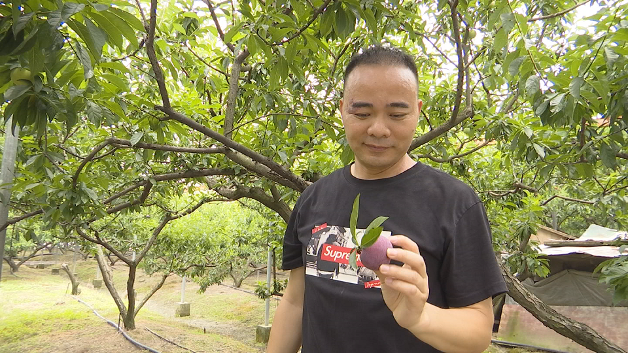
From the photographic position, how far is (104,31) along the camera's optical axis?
46.7 inches

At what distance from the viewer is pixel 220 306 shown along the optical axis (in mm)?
12617

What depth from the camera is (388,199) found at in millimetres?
1217

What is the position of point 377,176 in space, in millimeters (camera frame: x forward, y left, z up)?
(1309, -192, -1)

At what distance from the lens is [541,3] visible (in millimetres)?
2916

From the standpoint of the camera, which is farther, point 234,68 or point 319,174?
point 319,174

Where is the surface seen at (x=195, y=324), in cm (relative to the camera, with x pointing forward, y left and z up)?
(1035, 281, -353)

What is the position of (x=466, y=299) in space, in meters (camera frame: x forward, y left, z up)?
(1.05, -0.37, -0.30)

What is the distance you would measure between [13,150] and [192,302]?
12022 mm

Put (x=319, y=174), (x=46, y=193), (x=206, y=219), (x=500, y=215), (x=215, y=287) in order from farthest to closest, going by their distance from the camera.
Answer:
(x=215, y=287) → (x=206, y=219) → (x=500, y=215) → (x=319, y=174) → (x=46, y=193)

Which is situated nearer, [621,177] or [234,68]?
[234,68]

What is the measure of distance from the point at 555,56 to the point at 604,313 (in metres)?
6.12

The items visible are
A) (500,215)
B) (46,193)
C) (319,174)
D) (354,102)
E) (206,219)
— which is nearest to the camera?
(354,102)

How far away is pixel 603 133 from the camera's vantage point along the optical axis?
305cm

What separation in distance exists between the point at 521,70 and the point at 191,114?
2081 millimetres

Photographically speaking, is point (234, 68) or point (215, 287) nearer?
point (234, 68)

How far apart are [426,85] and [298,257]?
7.92 ft

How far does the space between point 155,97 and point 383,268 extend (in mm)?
3286

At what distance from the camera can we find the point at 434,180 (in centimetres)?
121

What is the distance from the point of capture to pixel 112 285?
7.55m

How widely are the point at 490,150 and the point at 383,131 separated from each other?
20.6ft

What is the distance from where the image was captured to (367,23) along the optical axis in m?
1.86

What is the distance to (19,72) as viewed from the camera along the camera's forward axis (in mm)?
1286
